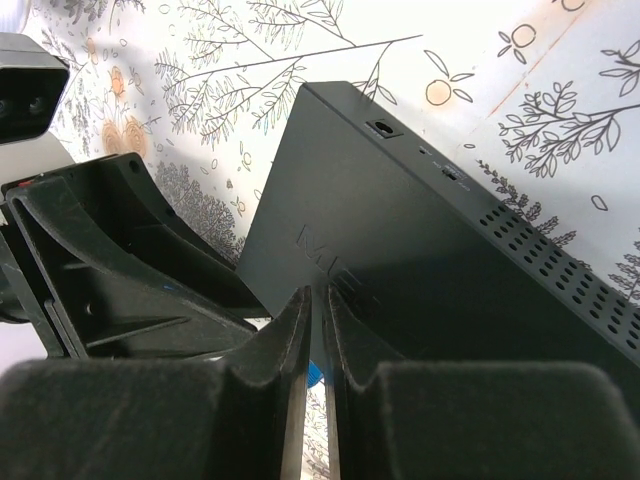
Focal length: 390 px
- How far is the spot at 443,203 located from the spot at 441,16, in millimetres? Roughly is fine. Reply in plain English.
- Straight line: 59mm.
- how far away is the spot at 175,199 from the camera in this shot
Answer in millimetres. Roughly is fine. Reply in plain English.
- 262mm from the camera.
- The spot at 443,203 — depth, in millimetres? Roughly is fine. Reply in plain English.
- About 107mm.
- Give me the range from the camera to the spot at 276,233. Answer in millimetres. Roughly is fine. Reply in plain English.
- Roughly 156mm.
- Tell me the distance from the viewpoint to the spot at 441,16. Answer in millimetres. Roughly is fine. Reply in plain English.
- Roughly 118mm.
- Compare the spot at 480,280 with the spot at 64,208: which one is closer to the camera? Reply in plain English.
- The spot at 480,280 is closest.
